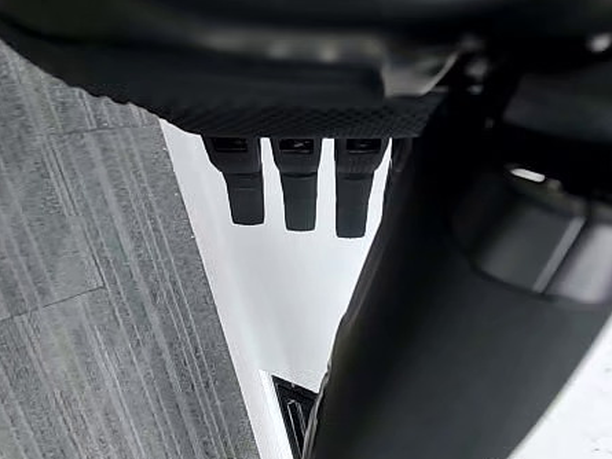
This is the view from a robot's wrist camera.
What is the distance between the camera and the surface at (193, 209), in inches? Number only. 25.9
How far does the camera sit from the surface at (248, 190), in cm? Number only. 16.3
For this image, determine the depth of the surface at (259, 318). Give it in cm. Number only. 60.1
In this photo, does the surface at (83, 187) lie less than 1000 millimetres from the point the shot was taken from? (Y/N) Y
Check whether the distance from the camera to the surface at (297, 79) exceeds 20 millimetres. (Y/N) Y
